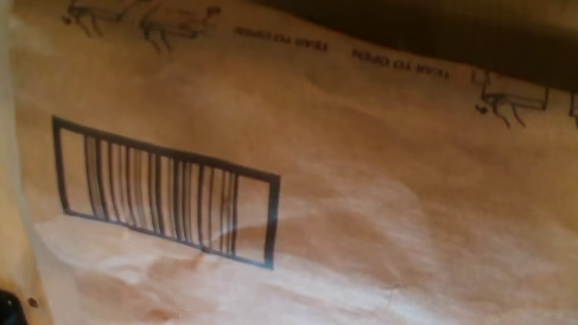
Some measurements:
Q1. longest dimension the printed barcode
Use m.
A1. about 0.074 m

Q2. From the camera, how far is the printed barcode? Use m.
A2. about 0.218 m

